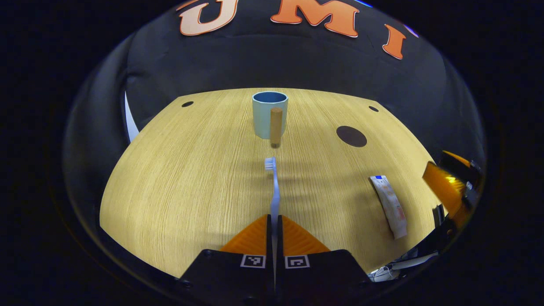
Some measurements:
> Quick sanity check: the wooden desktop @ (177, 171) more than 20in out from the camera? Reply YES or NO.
NO
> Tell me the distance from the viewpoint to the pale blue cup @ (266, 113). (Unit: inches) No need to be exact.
11in
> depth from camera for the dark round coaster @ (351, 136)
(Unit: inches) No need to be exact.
14in
